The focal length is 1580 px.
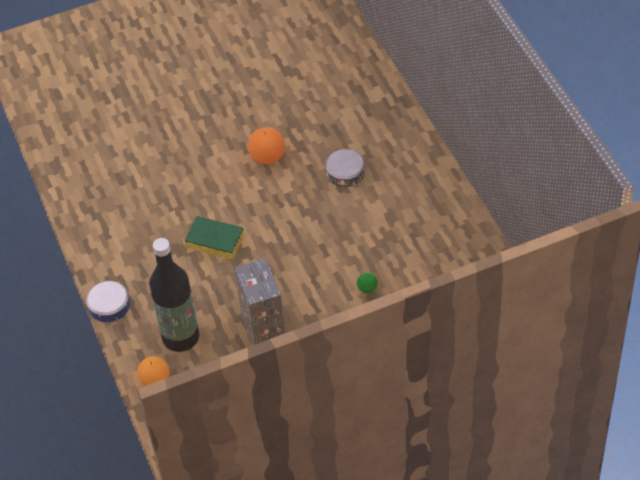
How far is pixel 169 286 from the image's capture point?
9.796ft

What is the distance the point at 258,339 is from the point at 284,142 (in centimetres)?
51.6

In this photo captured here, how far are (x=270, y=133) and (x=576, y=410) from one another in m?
0.894

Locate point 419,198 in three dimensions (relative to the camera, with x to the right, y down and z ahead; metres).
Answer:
(0.212, -0.088, 3.354)

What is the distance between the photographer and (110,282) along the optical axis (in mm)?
3215

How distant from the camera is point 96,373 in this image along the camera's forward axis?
13.735ft

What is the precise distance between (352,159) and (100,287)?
0.608 meters

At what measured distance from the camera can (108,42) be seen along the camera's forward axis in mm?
3693

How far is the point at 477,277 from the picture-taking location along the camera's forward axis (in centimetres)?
254.5

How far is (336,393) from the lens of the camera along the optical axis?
263.4cm

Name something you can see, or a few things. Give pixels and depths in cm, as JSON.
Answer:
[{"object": "bottle", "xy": [173, 301], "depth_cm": 300.9}, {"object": "ball", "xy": [367, 282], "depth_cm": 317.6}]

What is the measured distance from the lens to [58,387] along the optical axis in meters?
4.165

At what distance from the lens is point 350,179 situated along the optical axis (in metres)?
3.360

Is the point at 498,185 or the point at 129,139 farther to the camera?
the point at 129,139

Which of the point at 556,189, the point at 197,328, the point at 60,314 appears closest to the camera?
the point at 556,189

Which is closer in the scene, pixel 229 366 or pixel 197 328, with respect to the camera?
pixel 229 366

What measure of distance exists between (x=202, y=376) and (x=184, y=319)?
0.635 meters

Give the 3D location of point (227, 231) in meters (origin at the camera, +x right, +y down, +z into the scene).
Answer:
(-0.193, -0.018, 3.291)
